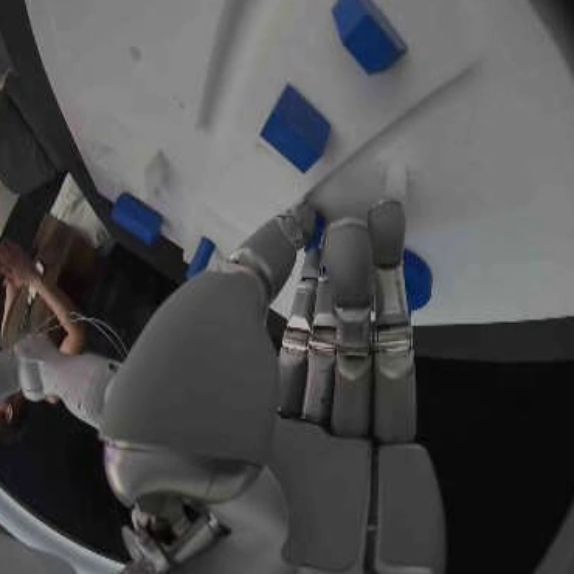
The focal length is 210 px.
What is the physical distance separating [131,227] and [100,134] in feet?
0.371

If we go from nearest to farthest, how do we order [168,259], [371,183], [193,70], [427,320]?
[193,70]
[371,183]
[427,320]
[168,259]

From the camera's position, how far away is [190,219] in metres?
0.202

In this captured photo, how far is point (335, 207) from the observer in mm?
119

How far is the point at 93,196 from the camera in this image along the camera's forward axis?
11.26 inches

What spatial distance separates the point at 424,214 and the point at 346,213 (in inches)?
1.71

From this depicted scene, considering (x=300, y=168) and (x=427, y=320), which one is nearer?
(x=300, y=168)

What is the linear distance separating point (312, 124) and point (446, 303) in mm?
150

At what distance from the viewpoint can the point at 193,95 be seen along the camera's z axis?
78 millimetres

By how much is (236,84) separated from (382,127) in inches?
2.52

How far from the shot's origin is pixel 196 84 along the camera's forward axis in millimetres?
73

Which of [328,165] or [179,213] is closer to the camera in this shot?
[328,165]

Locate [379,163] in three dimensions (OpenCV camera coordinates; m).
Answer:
(0.042, -0.044, 0.085)

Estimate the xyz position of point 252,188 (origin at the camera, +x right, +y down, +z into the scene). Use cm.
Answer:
(-2.1, -5.0, 12.7)

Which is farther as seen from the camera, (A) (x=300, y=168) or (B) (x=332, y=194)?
(B) (x=332, y=194)

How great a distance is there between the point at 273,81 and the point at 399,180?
5.7cm

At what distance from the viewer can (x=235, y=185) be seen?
5.19 inches

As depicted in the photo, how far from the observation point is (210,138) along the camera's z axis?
107mm

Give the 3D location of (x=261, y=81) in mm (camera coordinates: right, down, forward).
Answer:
(-8, -63, 66)

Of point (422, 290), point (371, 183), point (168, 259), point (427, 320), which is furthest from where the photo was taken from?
point (168, 259)

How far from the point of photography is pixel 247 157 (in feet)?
0.340

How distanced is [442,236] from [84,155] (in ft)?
1.126

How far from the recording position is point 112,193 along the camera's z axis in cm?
21.4
